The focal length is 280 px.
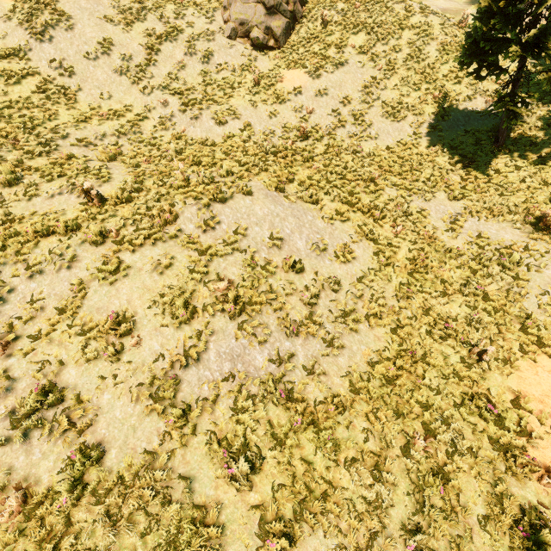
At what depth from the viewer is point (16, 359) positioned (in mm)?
5871

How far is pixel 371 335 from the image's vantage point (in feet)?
25.7

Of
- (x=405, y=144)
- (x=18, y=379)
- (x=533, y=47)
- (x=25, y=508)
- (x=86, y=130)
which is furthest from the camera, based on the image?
(x=405, y=144)

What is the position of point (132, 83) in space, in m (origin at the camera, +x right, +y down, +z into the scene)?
(-7.01, -9.37, 13.48)

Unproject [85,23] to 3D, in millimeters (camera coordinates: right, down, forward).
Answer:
(-9426, -12504, 13680)

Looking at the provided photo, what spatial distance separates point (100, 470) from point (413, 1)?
85.3 ft

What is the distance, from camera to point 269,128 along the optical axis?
13312 mm

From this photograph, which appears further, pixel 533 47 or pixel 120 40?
pixel 120 40

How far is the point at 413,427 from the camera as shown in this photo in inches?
247

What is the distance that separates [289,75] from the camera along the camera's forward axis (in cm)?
1462

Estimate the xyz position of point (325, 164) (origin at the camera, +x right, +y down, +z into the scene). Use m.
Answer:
(2.16, -4.86, 12.00)

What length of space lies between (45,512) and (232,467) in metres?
2.91

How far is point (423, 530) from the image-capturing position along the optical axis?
4.90 m

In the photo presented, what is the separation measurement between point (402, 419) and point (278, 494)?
3.24m

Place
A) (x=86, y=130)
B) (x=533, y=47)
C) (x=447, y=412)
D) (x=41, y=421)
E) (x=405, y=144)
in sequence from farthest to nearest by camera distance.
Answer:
(x=405, y=144) → (x=86, y=130) → (x=533, y=47) → (x=447, y=412) → (x=41, y=421)

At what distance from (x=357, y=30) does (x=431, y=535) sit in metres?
21.4

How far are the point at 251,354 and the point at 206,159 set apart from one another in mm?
8606

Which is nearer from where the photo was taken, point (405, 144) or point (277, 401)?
point (277, 401)

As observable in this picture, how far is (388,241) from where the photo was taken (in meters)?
9.91

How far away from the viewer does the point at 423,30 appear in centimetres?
1566

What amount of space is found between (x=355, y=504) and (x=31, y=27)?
863 inches

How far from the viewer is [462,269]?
31.2 ft

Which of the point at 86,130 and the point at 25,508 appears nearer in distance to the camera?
the point at 25,508
